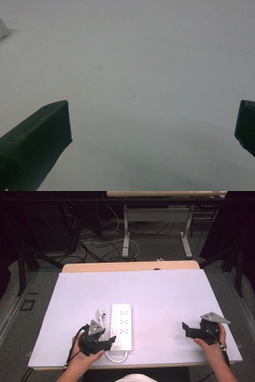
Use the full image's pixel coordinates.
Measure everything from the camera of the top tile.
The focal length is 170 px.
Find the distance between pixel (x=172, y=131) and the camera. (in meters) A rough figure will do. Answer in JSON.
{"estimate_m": 0.14}
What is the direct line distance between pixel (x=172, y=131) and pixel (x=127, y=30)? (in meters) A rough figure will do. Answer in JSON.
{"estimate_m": 0.18}
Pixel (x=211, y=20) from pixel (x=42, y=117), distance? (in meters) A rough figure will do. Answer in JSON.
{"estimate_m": 0.29}
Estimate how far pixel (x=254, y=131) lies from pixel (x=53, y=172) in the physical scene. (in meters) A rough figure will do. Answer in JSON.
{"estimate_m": 0.13}
